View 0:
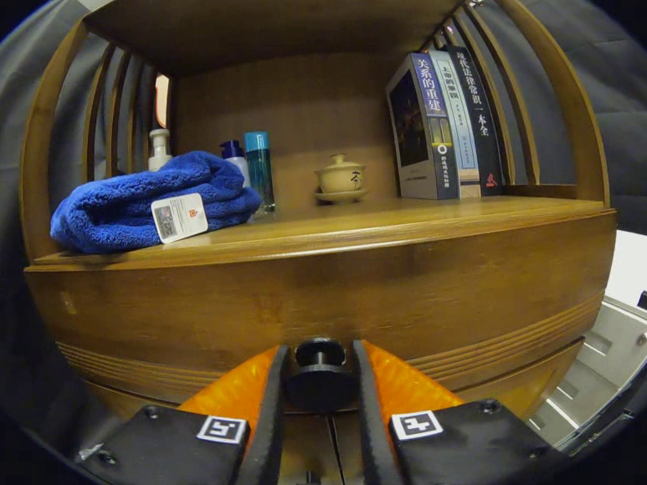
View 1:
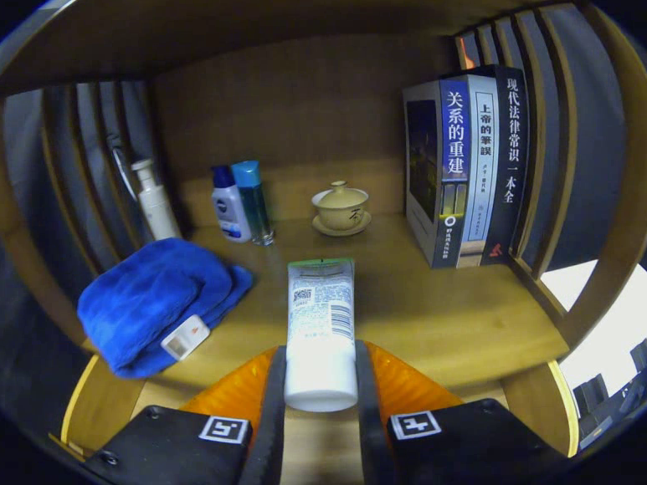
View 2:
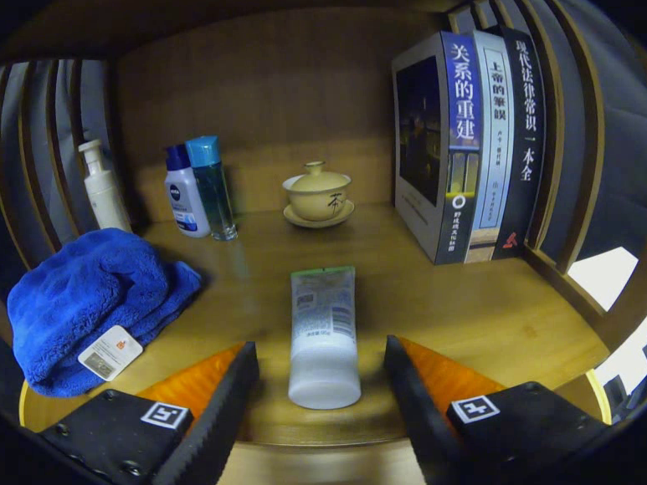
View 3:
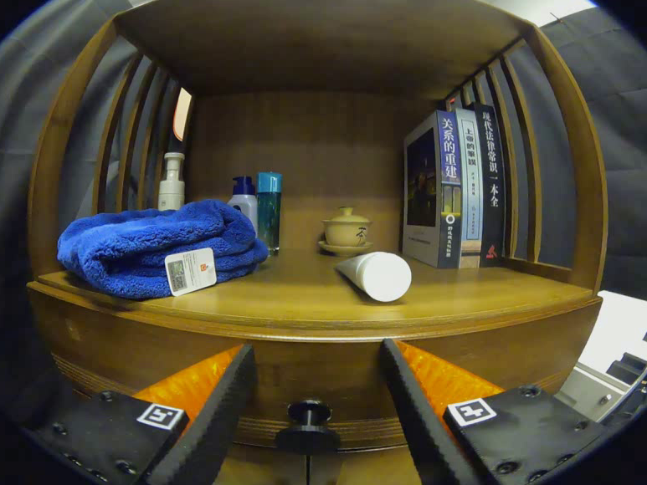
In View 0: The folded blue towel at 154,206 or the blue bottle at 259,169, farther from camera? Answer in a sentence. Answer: Between the folded blue towel at 154,206 and the blue bottle at 259,169, the more distant from the lens is the blue bottle.
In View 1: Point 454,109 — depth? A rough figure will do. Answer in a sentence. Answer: The estimated depth of point 454,109 from the camera is 22 centimeters.
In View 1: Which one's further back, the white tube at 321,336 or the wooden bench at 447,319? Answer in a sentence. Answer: Of the white tube at 321,336 and the wooden bench at 447,319, the more distant from the viewpoint is the wooden bench.
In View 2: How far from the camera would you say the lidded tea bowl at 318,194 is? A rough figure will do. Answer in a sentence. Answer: The estimated depth of the lidded tea bowl at 318,194 from the camera is 31 centimeters.
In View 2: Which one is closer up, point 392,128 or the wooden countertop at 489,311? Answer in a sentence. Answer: Between point 392,128 and the wooden countertop at 489,311, the lens is nearest to the wooden countertop at 489,311.
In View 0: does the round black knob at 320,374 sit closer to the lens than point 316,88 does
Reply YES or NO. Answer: YES
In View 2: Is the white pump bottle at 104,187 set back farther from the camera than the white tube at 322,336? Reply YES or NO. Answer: YES
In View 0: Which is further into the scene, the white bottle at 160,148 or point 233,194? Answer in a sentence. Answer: Of the white bottle at 160,148 and point 233,194, the camera is farther from the white bottle at 160,148.
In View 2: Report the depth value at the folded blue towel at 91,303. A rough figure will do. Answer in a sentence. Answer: The camera sees the folded blue towel at 91,303 at a depth of 13 centimeters.
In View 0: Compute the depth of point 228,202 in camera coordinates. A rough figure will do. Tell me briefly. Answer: Point 228,202 lies at roughly 24 centimeters from the camera.
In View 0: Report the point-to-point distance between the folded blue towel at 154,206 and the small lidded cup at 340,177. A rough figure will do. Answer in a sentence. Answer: The 3D distance between the folded blue towel at 154,206 and the small lidded cup at 340,177 comes to 29 centimeters.
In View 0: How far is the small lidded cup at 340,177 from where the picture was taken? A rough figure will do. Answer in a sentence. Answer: Looking through the camera, the small lidded cup at 340,177 is about 41 centimeters away.
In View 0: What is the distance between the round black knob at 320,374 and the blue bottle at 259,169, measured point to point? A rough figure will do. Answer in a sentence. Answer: Going straight from the round black knob at 320,374 to the blue bottle at 259,169 covers 37 centimeters.
